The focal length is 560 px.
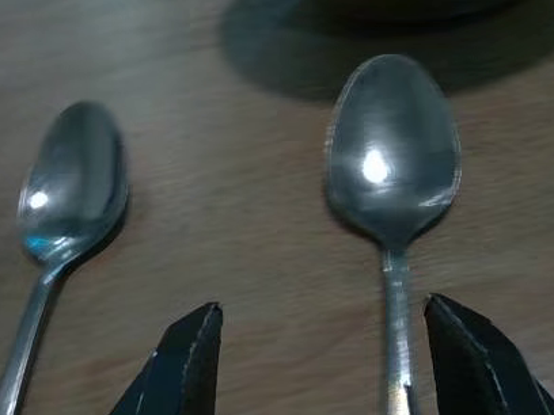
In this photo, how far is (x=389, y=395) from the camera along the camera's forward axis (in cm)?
12.1

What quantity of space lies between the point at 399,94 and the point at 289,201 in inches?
1.87

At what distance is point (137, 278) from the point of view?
168 mm

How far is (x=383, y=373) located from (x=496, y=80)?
0.400 ft

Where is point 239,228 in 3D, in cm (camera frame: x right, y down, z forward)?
(-1.1, 0.7, 17.3)

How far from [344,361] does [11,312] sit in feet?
0.349

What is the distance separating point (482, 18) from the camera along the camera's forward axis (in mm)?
230

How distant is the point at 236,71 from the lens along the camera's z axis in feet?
0.800

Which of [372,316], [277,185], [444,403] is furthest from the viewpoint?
[277,185]

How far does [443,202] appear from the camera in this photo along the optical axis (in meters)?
0.153

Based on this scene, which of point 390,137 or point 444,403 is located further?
point 390,137

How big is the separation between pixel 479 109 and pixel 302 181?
0.211ft

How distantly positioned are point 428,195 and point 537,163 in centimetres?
3.7

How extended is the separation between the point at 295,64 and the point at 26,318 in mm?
144

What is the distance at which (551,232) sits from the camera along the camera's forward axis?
0.145 m

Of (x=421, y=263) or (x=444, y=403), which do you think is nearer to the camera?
(x=444, y=403)

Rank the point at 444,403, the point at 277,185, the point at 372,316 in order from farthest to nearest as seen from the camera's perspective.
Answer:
the point at 277,185 > the point at 372,316 > the point at 444,403

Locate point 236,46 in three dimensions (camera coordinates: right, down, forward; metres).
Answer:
(-0.018, -0.073, 0.260)

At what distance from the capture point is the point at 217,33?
272mm

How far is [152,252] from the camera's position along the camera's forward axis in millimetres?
174

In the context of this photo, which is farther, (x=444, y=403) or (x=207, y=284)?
(x=207, y=284)

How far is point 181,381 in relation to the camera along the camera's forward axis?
7.8 centimetres

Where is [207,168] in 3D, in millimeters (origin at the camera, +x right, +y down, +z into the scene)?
(-24, -13, 198)
